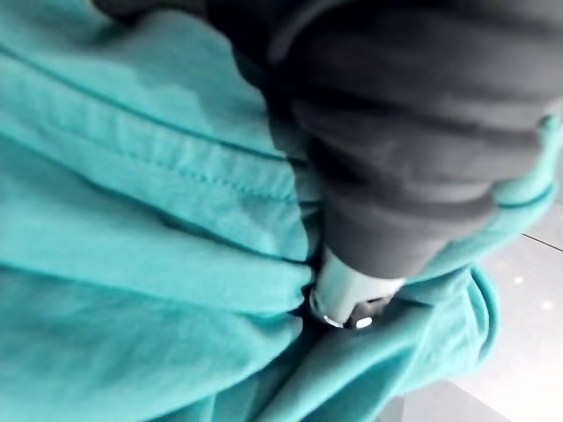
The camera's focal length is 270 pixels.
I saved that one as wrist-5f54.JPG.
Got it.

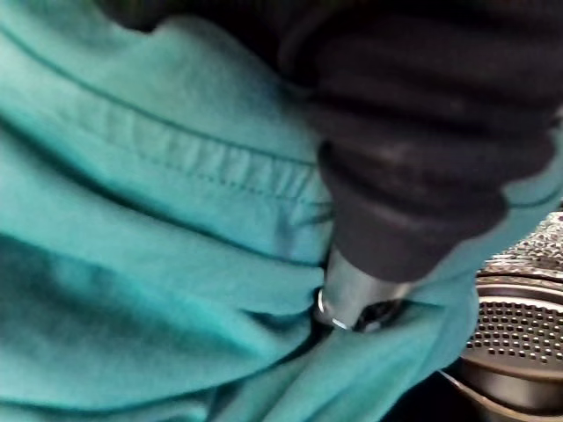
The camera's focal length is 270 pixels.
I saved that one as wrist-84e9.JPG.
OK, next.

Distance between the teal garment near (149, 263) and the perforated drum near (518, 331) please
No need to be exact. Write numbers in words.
sixty-seven centimetres
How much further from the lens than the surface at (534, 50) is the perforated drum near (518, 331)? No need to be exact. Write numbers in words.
forty-five centimetres
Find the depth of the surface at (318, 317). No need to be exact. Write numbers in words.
nine centimetres
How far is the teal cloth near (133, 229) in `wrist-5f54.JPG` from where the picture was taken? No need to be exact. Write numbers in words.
eight centimetres
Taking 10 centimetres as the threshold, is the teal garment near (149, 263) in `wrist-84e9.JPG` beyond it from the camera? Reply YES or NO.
NO
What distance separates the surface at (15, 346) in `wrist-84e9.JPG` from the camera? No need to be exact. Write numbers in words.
seven centimetres
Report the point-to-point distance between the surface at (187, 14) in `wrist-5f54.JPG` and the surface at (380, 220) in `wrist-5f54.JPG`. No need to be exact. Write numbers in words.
seven centimetres
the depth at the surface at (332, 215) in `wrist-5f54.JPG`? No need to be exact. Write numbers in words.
eight centimetres
